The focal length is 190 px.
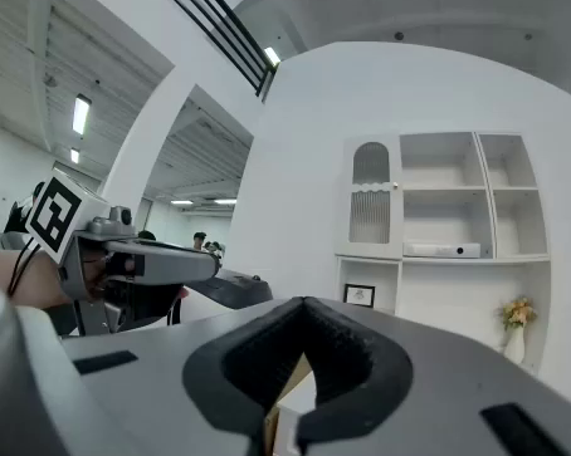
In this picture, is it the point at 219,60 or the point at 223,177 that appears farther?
the point at 223,177

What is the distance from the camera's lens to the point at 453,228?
77.5 cm

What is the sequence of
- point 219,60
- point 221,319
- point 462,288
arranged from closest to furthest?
point 221,319 → point 462,288 → point 219,60

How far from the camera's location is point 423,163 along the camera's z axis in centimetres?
91.5

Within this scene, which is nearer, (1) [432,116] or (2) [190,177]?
(1) [432,116]

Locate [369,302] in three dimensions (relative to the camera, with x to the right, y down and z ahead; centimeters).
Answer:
(41.0, 38.4, 88.2)

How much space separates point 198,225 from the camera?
18.770ft

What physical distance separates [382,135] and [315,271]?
2.897 feet

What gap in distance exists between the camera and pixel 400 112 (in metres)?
1.06

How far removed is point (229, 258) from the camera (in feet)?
5.12

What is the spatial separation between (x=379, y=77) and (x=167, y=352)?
195.9 cm

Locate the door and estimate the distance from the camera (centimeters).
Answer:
(371, 195), 81.5 centimeters

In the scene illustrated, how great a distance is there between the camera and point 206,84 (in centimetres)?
125.9

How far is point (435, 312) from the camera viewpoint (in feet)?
2.47

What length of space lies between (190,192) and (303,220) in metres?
3.97

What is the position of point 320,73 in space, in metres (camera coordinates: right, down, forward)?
(0.326, -1.621, 1.584)

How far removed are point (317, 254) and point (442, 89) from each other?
1.55 metres

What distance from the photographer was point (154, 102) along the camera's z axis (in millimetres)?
975
